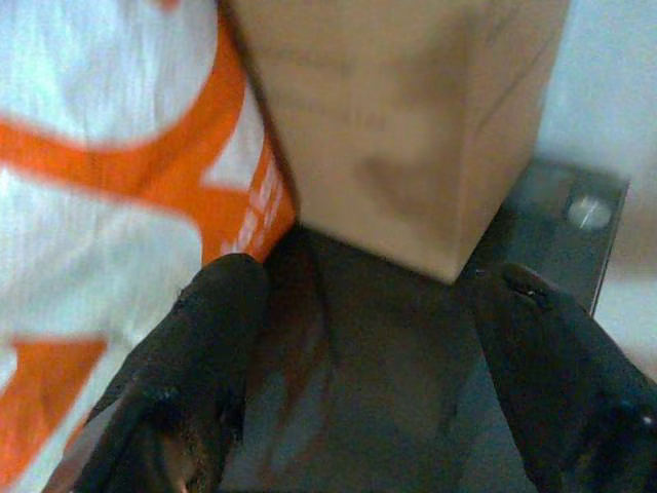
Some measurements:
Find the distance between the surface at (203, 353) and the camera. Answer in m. ~0.065 m
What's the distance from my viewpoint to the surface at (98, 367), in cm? ~21.5 cm
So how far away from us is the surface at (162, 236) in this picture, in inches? ~8.7 in
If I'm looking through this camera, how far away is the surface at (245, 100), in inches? ~9.9 in
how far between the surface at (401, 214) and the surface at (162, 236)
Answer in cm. ~15.3 cm
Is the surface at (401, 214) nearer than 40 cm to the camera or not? Yes
